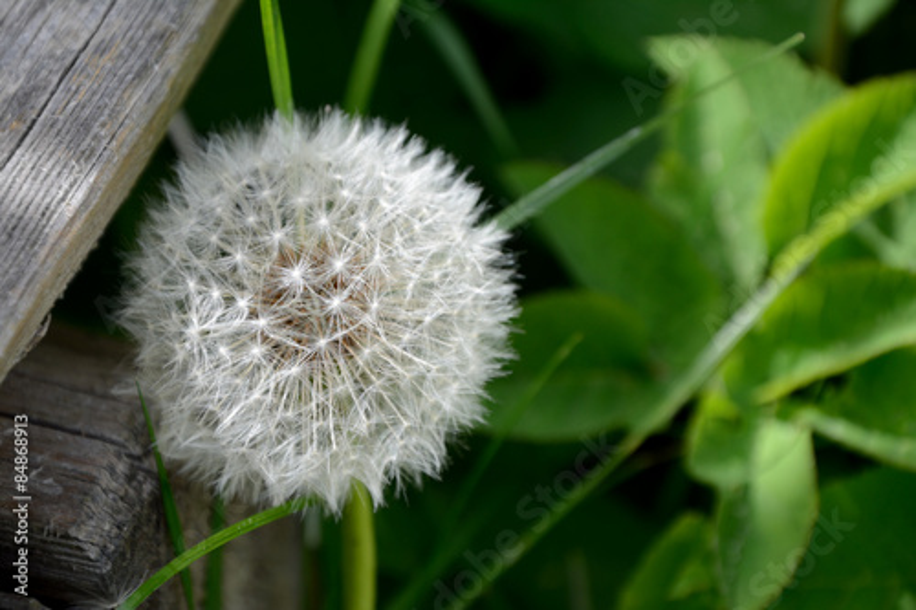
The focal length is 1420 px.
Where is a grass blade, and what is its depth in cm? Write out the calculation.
Position in the image: (612, 151)
Edge pixels: (499, 224), (799, 33)
Apparent size = sqrt((799 - 499)**2 + (224 - 33)**2) = 356 px
Actual size ~ 4.7 cm
Depth = focal length * actual size / apparent size = 1420 * 4.7 / 356 = 18.7 cm
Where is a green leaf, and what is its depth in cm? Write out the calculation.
Position in the image: (728, 143)
Edge pixels: (717, 273), (741, 41)
Apparent size = sqrt((741 - 717)**2 + (273 - 41)**2) = 233 px
Actual size ~ 3.8 cm
Depth = focal length * actual size / apparent size = 1420 * 3.8 / 233 = 23.2 cm
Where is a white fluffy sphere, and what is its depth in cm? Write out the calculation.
Position in the image: (316, 308)
Edge pixels: (217, 488), (414, 140)
Apparent size = sqrt((414 - 217)**2 + (488 - 140)**2) = 400 px
Actual size ~ 4.9 cm
Depth = focal length * actual size / apparent size = 1420 * 4.9 / 400 = 17.4 cm
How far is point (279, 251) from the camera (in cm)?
17.4
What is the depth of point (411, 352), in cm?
17.3
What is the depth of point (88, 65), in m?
0.170
